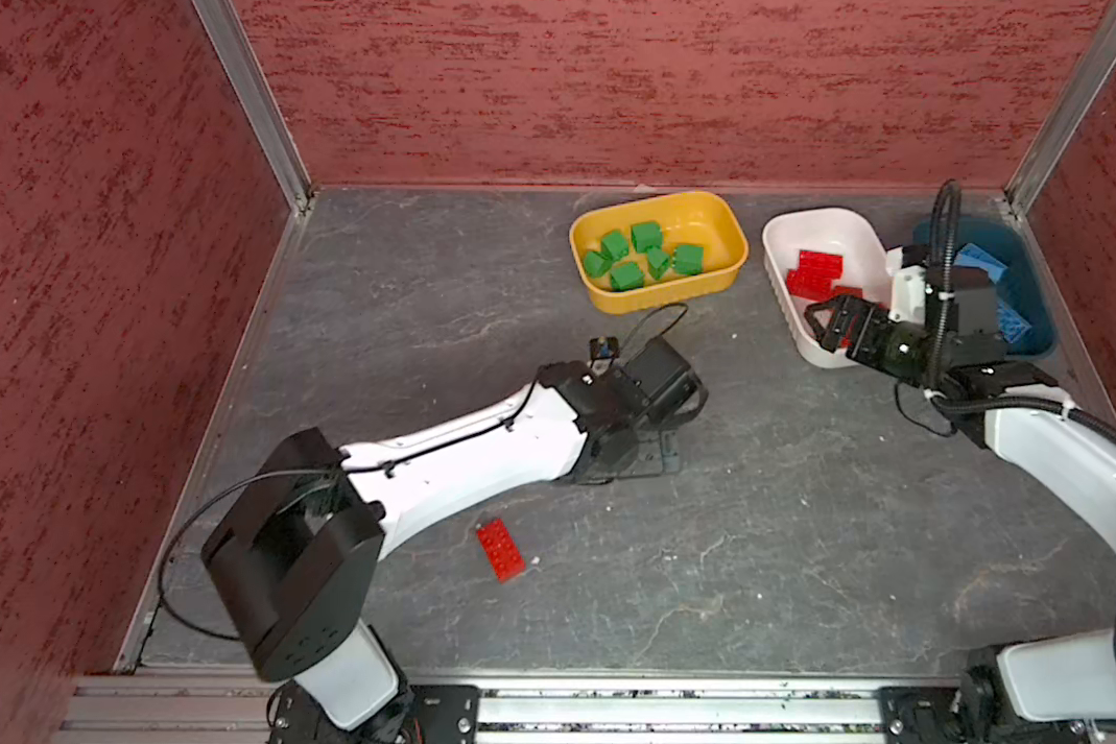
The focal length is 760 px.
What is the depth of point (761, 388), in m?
1.015
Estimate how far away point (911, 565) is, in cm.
87.3
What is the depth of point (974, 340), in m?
0.698
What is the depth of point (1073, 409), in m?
0.594
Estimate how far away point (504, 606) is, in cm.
83.8
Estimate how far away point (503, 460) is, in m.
0.534
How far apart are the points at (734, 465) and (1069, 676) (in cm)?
42.6
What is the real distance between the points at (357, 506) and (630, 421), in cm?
23.9
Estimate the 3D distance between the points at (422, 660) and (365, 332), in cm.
44.9
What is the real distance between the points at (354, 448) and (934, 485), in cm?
72.4
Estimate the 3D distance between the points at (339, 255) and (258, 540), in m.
0.745
